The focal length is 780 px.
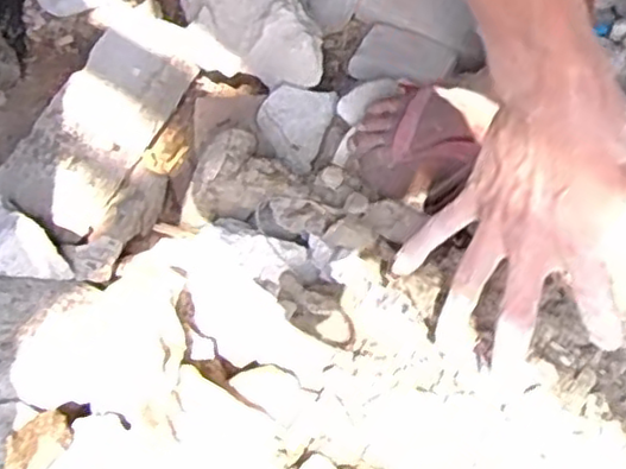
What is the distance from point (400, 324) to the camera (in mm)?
543

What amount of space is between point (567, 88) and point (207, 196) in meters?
0.35

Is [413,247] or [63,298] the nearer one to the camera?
[413,247]

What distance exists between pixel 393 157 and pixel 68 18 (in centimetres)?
45.0

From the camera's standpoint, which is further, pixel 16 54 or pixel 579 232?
pixel 16 54

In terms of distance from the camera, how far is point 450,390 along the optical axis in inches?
20.26

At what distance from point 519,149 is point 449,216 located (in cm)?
6.1

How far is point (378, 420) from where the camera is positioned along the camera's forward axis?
1.728 feet

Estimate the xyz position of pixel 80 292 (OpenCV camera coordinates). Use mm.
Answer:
(-198, 50, 661)

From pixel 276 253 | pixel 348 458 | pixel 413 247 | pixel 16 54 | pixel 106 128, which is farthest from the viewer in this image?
pixel 16 54

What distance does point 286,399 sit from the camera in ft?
1.83

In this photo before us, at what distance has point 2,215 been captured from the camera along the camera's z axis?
0.65 m

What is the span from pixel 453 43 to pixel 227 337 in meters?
0.42

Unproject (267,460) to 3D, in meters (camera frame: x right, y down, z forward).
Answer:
(-0.032, 0.160, 0.553)

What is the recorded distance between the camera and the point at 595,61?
0.38 meters

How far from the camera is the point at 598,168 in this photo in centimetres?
40.5

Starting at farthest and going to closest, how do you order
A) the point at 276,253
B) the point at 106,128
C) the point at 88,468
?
the point at 106,128
the point at 276,253
the point at 88,468

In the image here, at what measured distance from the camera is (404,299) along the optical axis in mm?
546

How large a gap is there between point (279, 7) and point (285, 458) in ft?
1.44

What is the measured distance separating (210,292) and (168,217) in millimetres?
138

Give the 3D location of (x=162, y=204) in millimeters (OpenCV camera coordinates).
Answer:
(-148, -29, 762)

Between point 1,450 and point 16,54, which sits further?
point 16,54

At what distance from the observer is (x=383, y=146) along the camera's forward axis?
690mm
